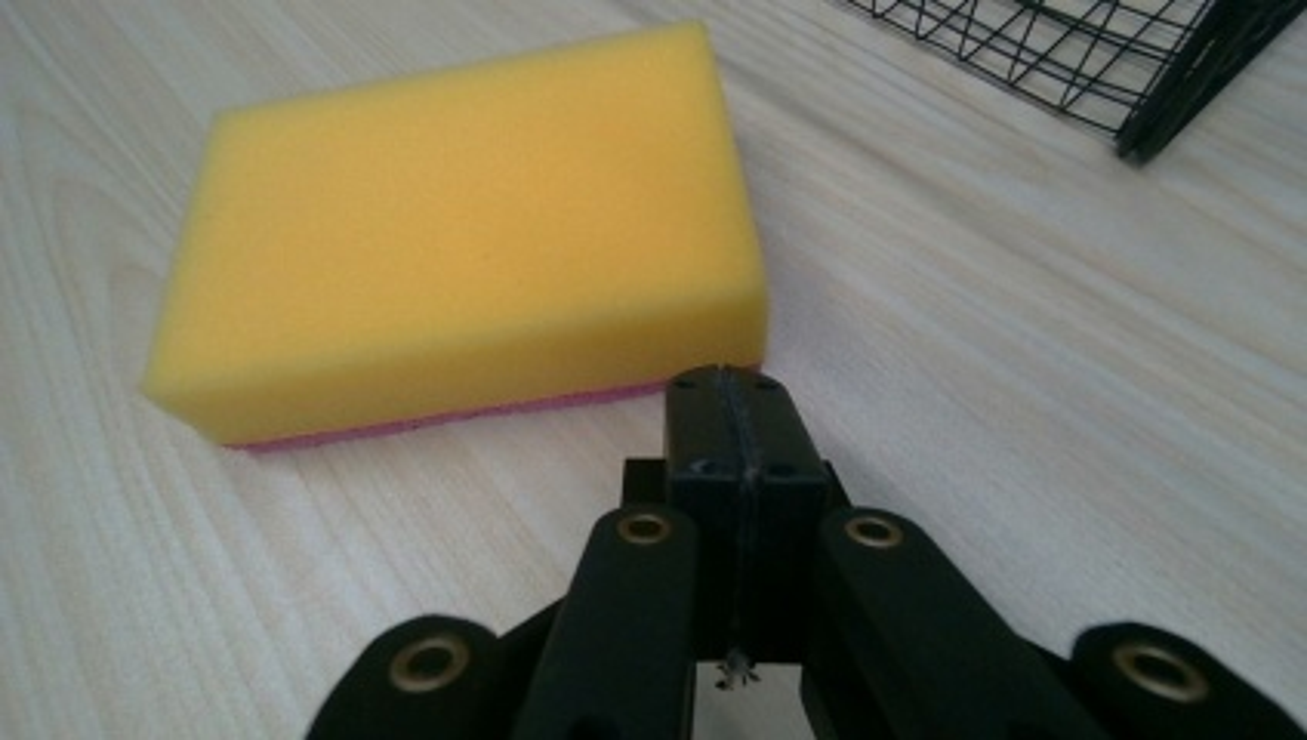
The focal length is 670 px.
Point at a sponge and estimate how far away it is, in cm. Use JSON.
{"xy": [470, 245], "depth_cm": 11.7}
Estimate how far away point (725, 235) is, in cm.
11.1
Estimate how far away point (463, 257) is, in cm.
11.6
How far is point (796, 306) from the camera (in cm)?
14.0
